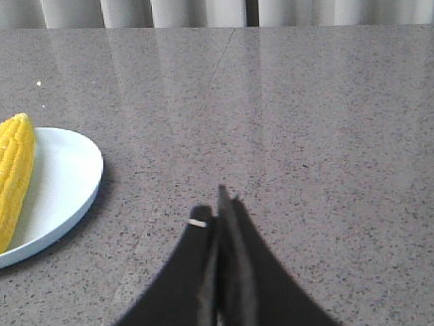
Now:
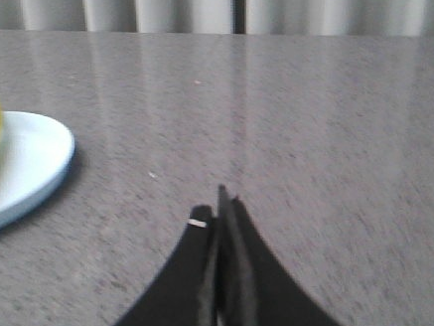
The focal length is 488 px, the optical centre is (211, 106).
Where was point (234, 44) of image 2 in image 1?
[248, 39]
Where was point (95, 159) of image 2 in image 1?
[123, 173]
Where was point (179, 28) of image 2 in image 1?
[193, 21]
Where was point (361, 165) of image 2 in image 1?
[371, 175]
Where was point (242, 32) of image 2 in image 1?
[255, 24]
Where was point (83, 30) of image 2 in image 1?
[101, 27]
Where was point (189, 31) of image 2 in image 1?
[203, 25]
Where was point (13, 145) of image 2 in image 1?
[47, 161]
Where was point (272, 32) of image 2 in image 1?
[284, 23]
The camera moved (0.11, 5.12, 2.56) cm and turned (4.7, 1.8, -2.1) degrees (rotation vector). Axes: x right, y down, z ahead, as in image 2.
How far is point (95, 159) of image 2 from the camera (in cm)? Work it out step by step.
Same point in image 1: (123, 173)
Lens distortion: small
Without the rotation = (123, 173) rotated by (-4.7, -1.8, 2.1) degrees = (102, 211)
Parallax in y = 211 - 159 = 52 px
Pixels from centre = 211 - 106 = 105 px
Depth = (focal length * move down - pixels from centre * move ahead) / parallax = (488 * 5.12 - 105 * 2.56) / 52 = (2498.56 - 268.8) / 52 = 2229.76 / 52 = 42.9 cm
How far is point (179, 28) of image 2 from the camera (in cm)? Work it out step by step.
Same point in image 1: (193, 21)
Lens distortion: small
Without the rotation = (193, 21) rotated by (-4.7, -1.8, 2.1) degrees = (180, 61)
Parallax in y = 61 - 28 = 33 px
Pixels from centre = 61 - 106 = -45 px
Depth = (focal length * move down - pixels from centre * move ahead) / parallax = (488 * 5.12 - (-45) * 2.56) / 33 = (2498.56 - (-115.2)) / 33 = 2613.76 / 33 = 79.2 cm
